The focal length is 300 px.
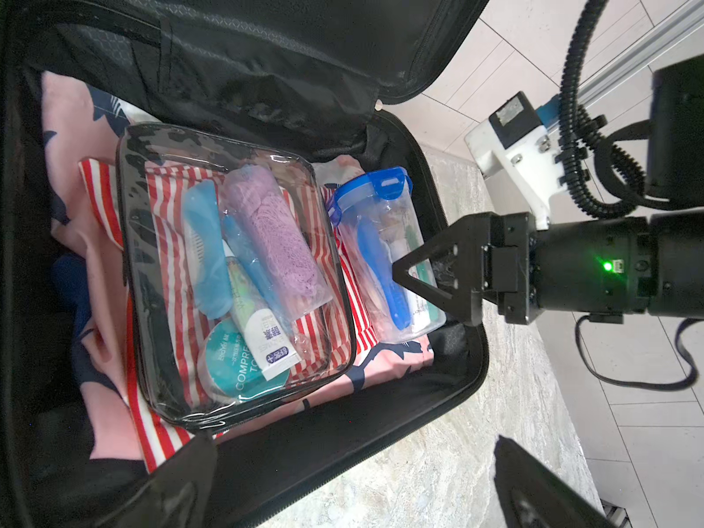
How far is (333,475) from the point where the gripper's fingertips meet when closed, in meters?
0.11

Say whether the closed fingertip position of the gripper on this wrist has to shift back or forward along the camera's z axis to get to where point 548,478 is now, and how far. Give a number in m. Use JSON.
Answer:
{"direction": "back", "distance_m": 0.022}

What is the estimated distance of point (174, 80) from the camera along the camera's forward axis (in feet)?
0.85

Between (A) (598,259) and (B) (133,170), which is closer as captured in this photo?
(A) (598,259)

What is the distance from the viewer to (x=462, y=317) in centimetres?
19.8

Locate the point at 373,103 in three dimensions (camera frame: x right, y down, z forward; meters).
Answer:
(0.025, -0.178, 0.362)

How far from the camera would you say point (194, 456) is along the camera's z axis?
7.8 cm

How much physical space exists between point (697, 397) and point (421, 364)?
0.52 m

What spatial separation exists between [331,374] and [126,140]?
0.20m

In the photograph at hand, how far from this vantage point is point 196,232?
0.21m

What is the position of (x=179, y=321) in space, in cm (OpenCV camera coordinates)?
(-10.5, 3.3, 17.9)

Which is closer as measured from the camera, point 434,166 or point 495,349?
point 495,349

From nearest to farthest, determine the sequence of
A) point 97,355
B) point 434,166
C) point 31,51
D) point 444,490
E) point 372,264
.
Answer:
point 97,355 < point 31,51 < point 372,264 < point 444,490 < point 434,166

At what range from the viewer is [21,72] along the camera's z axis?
17.5 cm

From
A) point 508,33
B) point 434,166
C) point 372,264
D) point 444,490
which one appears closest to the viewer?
point 372,264

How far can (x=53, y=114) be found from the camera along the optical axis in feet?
0.59

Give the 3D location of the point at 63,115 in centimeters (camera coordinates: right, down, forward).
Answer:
(-17.5, -8.4, 18.4)

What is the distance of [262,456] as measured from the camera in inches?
7.45

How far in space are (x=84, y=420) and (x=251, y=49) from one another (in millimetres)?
296

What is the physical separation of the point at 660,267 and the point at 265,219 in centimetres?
23.7

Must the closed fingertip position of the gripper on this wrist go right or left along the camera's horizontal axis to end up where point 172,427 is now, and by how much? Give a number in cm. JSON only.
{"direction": "left", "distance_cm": 10.2}

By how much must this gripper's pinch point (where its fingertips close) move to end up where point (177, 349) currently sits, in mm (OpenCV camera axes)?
(-102, -9, 80)

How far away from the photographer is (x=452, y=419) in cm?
39.3

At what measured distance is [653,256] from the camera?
0.492 feet

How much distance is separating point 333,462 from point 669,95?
0.24 meters

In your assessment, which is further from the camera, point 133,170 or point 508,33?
point 508,33

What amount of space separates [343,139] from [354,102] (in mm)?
46
